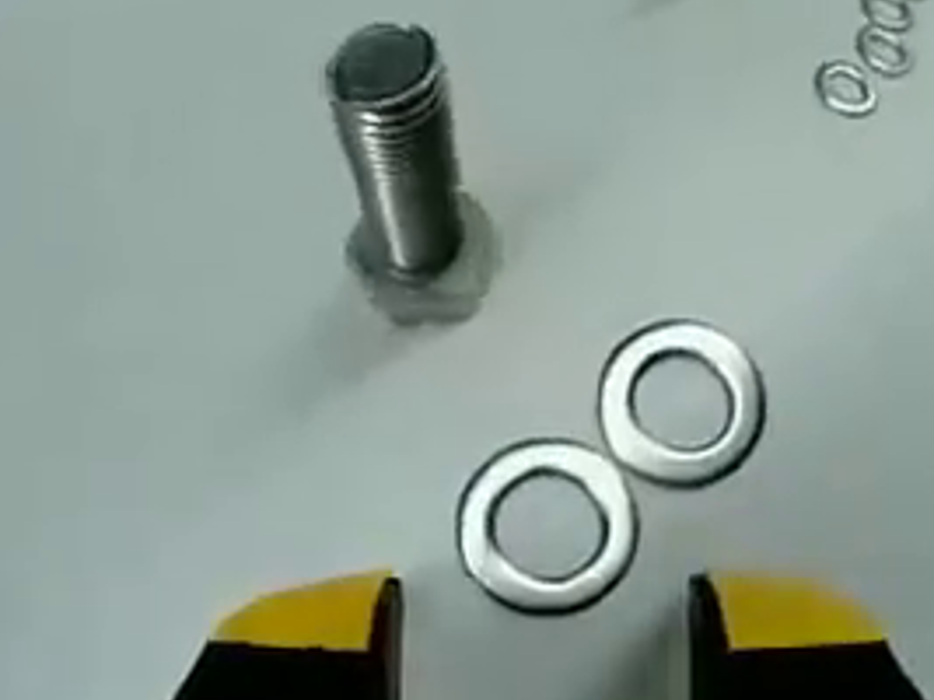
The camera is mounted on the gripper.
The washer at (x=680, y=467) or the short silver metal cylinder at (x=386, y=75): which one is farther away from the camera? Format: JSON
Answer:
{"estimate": "washer"}
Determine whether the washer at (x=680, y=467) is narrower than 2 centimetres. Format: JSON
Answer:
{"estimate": false}
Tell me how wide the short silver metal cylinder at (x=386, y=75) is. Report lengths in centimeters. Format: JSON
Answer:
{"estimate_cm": 2}
